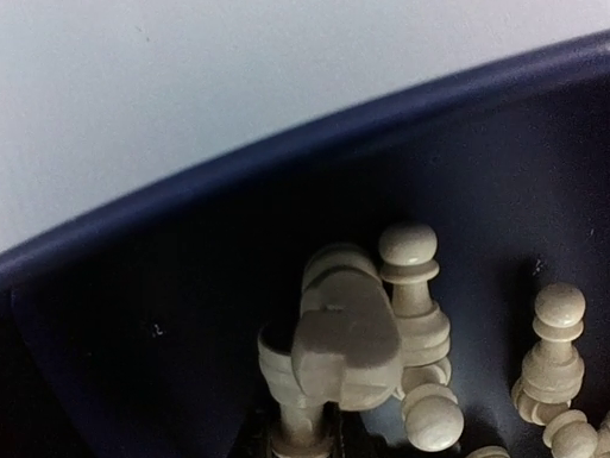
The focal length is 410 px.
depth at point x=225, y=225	86 millimeters
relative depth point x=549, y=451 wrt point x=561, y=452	28 millimeters
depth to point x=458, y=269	86 millimeters
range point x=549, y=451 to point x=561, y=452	38 millimeters
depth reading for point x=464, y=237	84 millimeters
